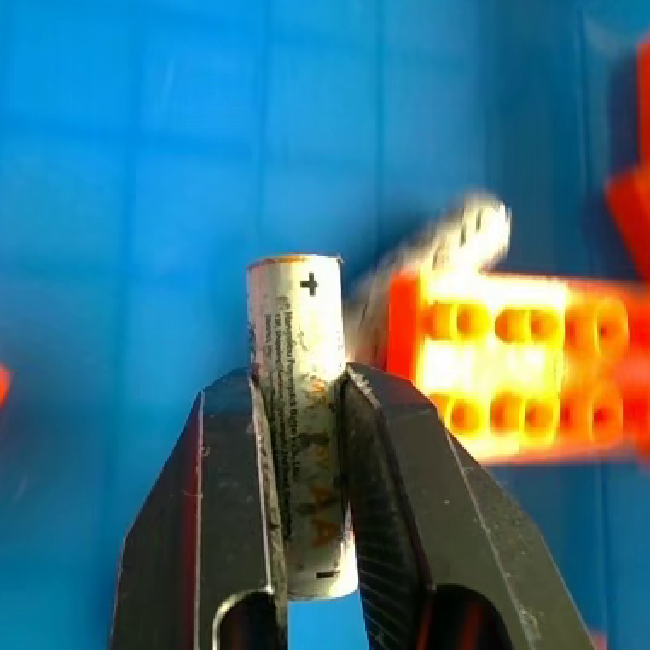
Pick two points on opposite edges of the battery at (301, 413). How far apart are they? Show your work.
True size ≈ 4.8 cm
Edge pixels: (291, 257), (314, 597)
Size in pixels = sqrt((314 - 291)^2 + (597 - 257)^2) = 341 px
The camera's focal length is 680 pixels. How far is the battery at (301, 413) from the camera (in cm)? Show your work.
Depth = focal length * true size / size in pixels = 680 * 4.8 / 341 = 9.6 cm
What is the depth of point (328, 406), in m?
0.093
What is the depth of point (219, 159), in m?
0.144
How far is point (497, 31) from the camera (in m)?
0.166
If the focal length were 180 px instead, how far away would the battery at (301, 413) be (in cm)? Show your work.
Depth = focal length * true size / size in pixels = 180 * 4.8 / 341 = 2.5 cm
